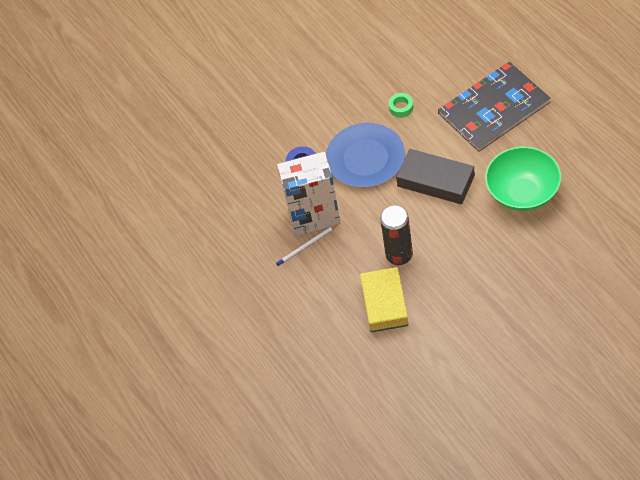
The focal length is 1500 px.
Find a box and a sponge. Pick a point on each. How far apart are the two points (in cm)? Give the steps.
Box: pixel (435, 176), depth ≈ 293.4 cm
Sponge: pixel (384, 299), depth ≈ 279.4 cm
Gap across the image ≈ 25.8 cm
Depth gap = 293.4 - 279.4 = 14.0 cm
Straight-line distance = √(gap across the image² + depth gap²) = √(25.8² + 14.0²) = 29.4 cm
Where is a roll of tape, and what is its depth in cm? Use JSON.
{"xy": [398, 99], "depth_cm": 307.9}
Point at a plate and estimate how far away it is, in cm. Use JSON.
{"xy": [365, 154], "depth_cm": 302.0}
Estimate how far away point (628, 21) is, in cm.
313.4
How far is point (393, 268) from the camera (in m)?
2.829
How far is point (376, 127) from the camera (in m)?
3.043
